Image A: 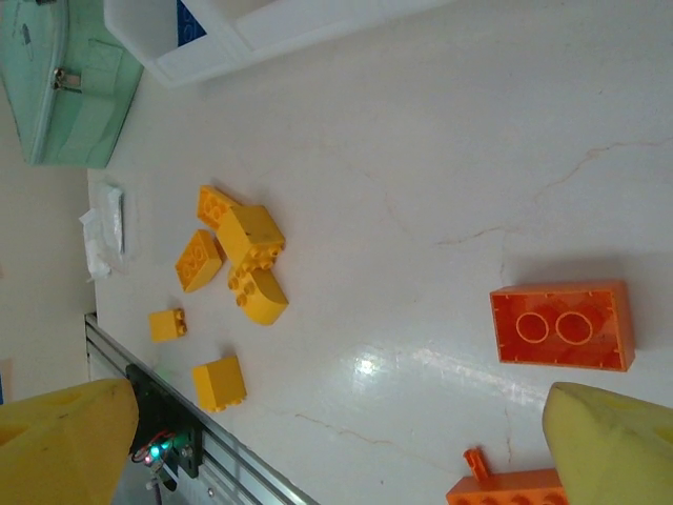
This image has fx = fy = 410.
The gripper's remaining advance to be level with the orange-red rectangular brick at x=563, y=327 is 66 mm.
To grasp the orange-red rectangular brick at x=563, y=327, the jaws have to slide right.
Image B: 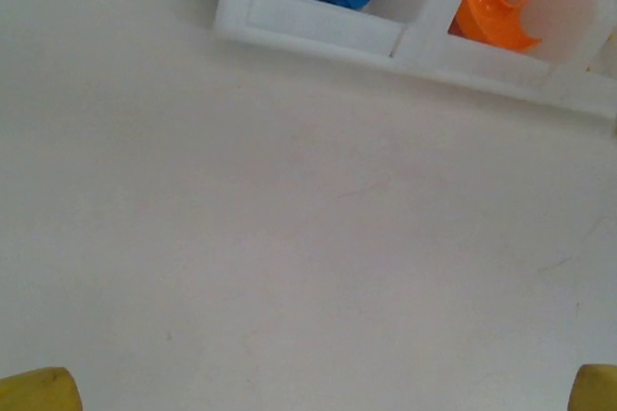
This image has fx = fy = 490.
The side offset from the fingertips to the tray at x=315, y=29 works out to 3 mm to the left.
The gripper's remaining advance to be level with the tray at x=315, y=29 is 212 mm.
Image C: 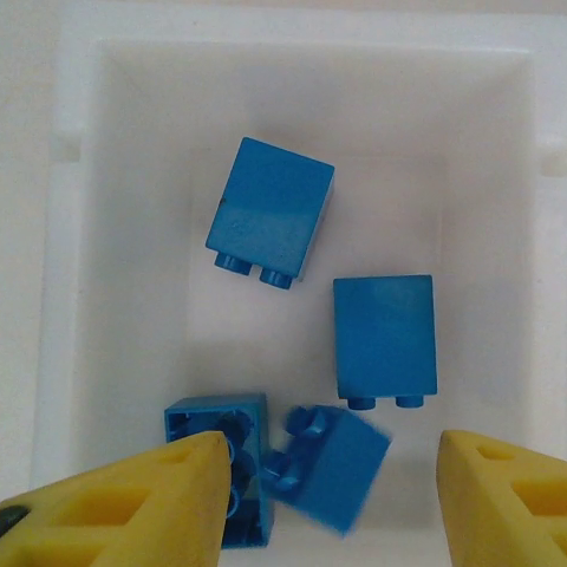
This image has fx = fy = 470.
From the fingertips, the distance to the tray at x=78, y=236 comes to 74 mm.
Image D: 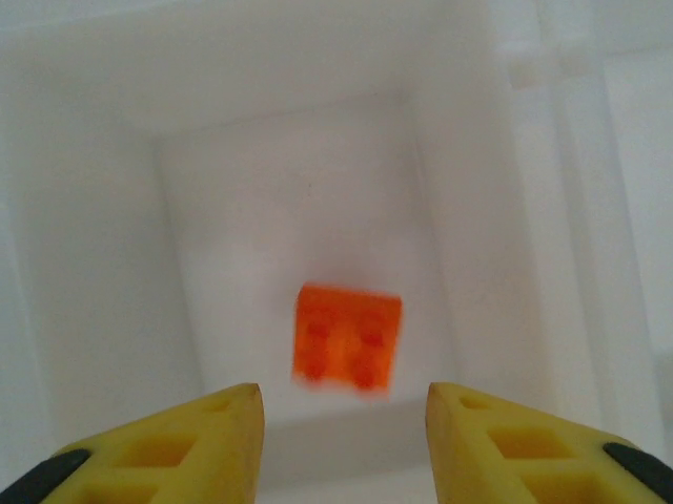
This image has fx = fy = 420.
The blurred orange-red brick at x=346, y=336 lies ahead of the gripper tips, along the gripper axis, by 33 mm.
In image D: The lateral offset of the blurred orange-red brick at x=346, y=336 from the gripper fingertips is 1 mm to the right.
